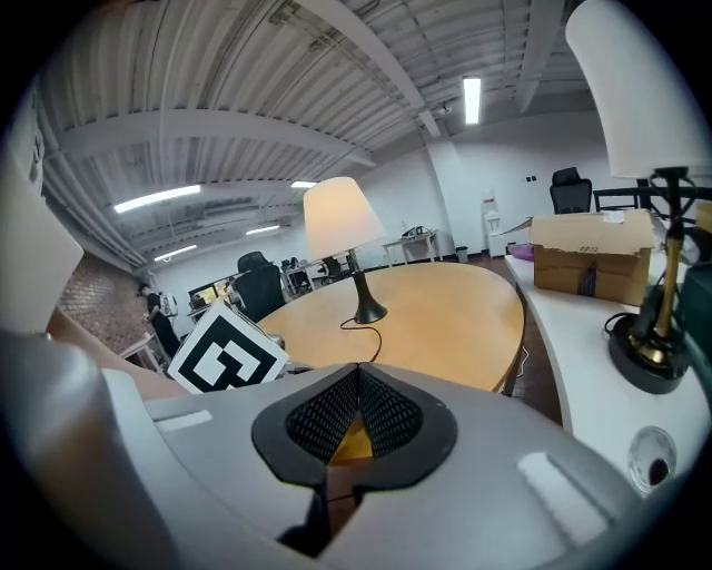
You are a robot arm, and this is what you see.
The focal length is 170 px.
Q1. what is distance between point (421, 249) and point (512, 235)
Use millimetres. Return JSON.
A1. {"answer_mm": 2012}

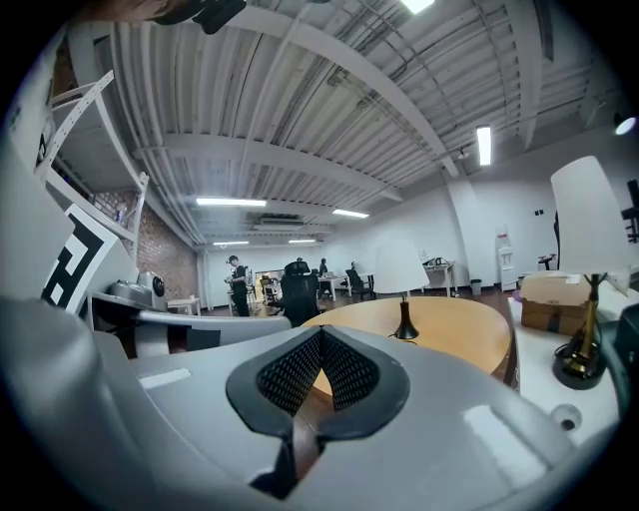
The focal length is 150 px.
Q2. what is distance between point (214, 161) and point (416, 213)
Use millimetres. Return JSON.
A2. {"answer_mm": 4778}

